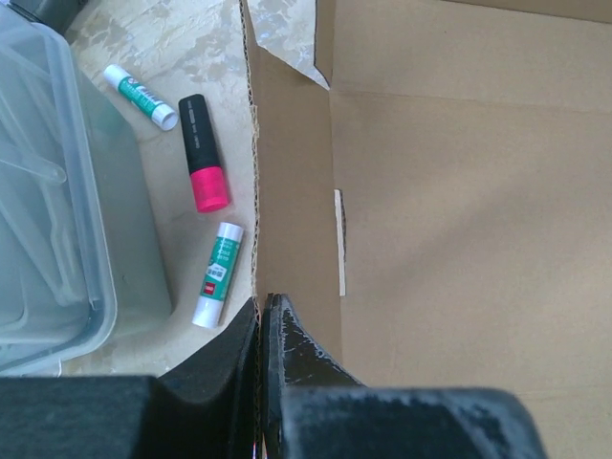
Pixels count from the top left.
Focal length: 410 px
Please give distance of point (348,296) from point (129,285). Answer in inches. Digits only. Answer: 5.5
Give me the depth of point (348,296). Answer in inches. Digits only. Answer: 9.3
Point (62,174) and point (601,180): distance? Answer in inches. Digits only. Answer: 13.1
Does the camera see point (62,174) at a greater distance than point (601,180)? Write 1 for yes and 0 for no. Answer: 0
